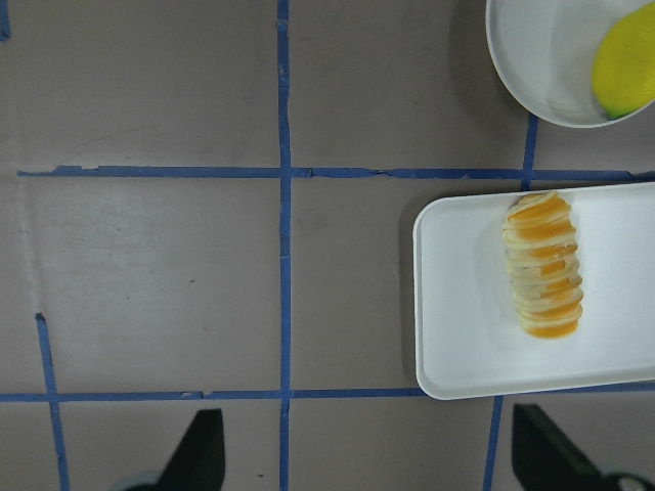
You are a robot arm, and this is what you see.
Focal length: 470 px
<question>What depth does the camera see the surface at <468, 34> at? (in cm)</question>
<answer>43.5</answer>
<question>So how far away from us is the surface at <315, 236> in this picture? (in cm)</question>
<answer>47.4</answer>
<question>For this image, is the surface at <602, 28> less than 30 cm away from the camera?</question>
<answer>No</answer>
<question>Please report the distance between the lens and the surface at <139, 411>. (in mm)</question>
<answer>509</answer>
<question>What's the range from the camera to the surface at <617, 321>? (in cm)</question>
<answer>51.6</answer>
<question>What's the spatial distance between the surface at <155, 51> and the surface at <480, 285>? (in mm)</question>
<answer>389</answer>
